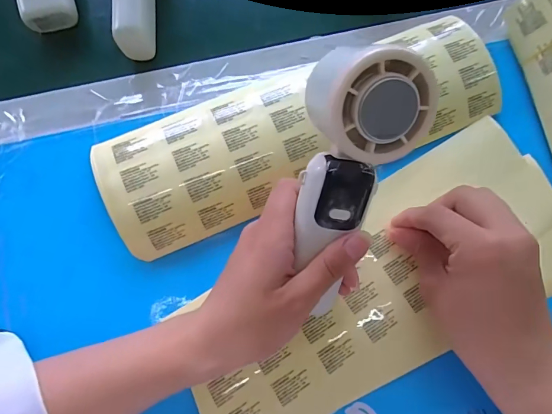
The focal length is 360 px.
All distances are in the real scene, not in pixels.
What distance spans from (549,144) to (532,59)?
2.77 inches

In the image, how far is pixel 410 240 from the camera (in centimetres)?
25.9

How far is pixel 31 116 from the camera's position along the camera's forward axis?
11.65 inches

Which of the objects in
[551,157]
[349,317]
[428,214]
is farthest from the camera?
[551,157]

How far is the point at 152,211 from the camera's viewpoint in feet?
0.825

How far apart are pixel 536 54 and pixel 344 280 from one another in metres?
0.244

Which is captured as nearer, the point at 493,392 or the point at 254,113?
the point at 493,392

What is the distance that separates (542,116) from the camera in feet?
0.971

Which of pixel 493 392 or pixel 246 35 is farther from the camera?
pixel 246 35

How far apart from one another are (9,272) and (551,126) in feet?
1.403

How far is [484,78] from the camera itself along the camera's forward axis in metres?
0.289

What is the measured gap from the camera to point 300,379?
25.0cm

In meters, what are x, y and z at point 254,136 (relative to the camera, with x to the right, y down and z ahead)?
(-0.015, -0.051, 0.263)

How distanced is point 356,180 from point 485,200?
3.76 inches

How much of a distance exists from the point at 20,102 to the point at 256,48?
203 millimetres

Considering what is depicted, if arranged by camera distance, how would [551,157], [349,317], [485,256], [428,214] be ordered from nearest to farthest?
1. [485,256]
2. [428,214]
3. [349,317]
4. [551,157]

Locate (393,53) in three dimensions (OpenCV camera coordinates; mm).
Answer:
(54, -70, 167)

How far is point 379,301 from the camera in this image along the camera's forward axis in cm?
26.4

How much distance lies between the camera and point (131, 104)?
30.0 centimetres

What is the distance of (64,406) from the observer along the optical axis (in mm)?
196

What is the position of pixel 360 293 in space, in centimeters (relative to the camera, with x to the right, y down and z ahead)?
(6.2, 6.3, 26.7)

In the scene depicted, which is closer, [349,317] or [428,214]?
[428,214]

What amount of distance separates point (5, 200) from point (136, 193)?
0.111 meters
